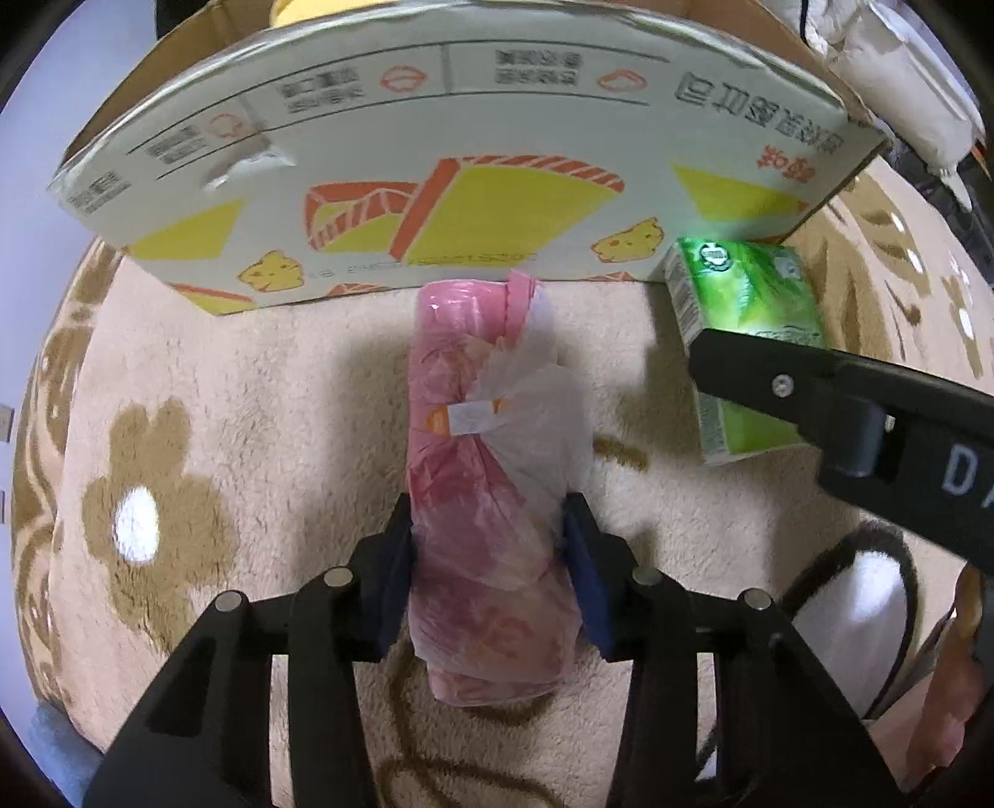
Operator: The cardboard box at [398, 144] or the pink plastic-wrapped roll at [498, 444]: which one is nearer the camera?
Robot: The cardboard box is the nearer one.
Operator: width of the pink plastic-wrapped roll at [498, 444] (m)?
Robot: Something like 0.049 m.
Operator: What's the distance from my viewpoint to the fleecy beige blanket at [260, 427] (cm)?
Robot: About 12.7 cm.
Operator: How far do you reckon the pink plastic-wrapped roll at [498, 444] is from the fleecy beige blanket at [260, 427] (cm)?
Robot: Looks like 9.2 cm.
